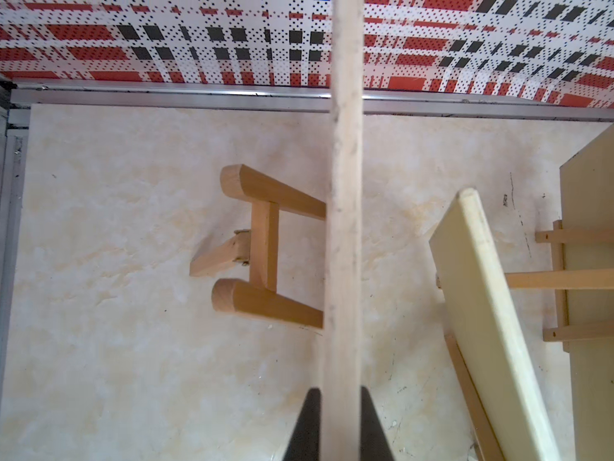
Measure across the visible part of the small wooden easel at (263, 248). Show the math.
True span ≈ 8.9 cm
Opposite edges: (253, 315), (275, 179)
Span in pixels = √((275 − 253)² + (315 − 179)²) = 138 px
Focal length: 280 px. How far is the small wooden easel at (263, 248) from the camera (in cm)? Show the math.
Depth = focal length × true span ÷ span in pixels = 280 × 8.9 ÷ 138 = 18.1 cm
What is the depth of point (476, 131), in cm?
50.2
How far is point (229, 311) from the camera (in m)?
0.164
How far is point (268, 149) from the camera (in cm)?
43.7
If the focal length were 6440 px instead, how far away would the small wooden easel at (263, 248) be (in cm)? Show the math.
Depth = focal length × true span ÷ span in pixels = 6440 × 8.9 ÷ 138 = 415.3 cm
